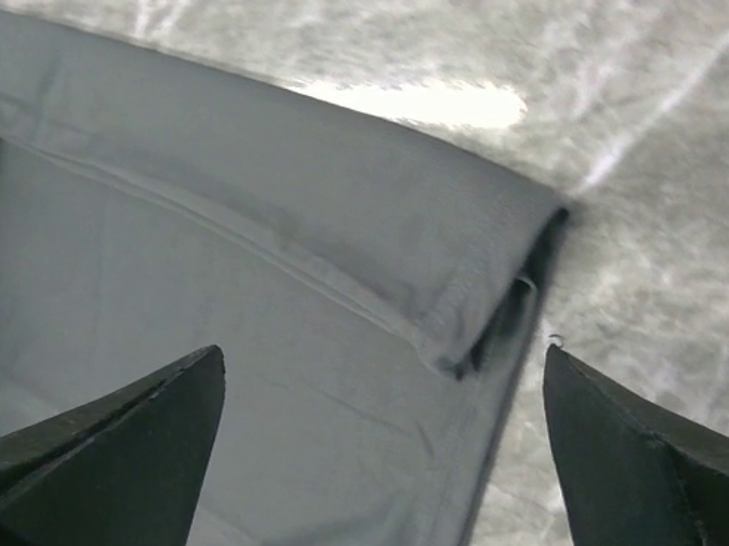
From this vantage point, how far off is the surface at (228, 376)? Tell me briefly.
=> Maybe 32.9 centimetres.
The surface at (193, 237) vs the surface at (274, 64), which is nearer the lens? Tell me briefly.
=> The surface at (274, 64), I think.
In this image, is the surface at (671, 468) over 12 centimetres away from the camera? (yes/no)
=> No.
Checking: how far is the surface at (233, 418) from my camera right now? Tell me briefly.
=> 33.3 centimetres, roughly.
Camera-to-surface at (150, 209) range? Tell me briefly.
=> 33.7 centimetres or so.
What's the camera's distance to the surface at (171, 249)? Tell me briefly.
=> About 33.4 centimetres from the camera.
Kindly provide the distance between the surface at (671, 468) and the surface at (193, 237). Tell me briefly.
=> Just about 28.7 centimetres.
